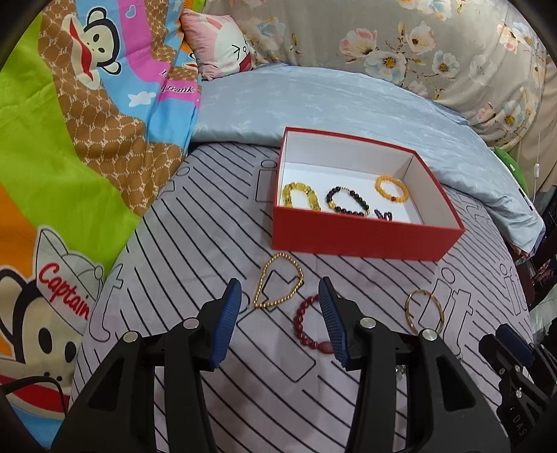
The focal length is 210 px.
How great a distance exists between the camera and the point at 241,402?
130 millimetres

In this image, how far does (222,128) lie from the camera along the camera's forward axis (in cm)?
35.5

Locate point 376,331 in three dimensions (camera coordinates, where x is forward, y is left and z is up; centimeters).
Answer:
(6.8, -3.7, -4.0)

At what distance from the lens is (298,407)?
13.0 centimetres

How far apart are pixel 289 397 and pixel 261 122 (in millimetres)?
414

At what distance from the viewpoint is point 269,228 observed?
0.252m

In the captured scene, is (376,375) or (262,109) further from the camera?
(262,109)

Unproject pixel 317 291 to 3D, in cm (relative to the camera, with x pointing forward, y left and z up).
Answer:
(20.3, -3.8, -6.4)

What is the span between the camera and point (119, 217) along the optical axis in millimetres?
246

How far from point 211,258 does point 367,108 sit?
590 mm

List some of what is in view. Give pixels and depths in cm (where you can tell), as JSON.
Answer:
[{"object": "yellow bead bracelet", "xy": [300, 194]}, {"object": "gold chain bracelet", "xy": [278, 285]}, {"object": "pink cushion", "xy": [222, 45], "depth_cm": 59.3}, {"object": "colourful monkey-print quilt", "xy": [70, 139]}, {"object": "floral cover", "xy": [434, 45]}, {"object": "light blue pillow", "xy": [331, 101], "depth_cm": 51.1}]

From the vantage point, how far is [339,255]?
23.0 cm

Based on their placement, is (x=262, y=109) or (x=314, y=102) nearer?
(x=262, y=109)

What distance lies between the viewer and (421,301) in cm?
19.3

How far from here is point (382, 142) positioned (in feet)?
0.990

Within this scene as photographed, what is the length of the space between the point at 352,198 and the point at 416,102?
2.811ft

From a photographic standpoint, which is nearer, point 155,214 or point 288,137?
point 155,214

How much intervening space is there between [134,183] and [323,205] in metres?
0.314
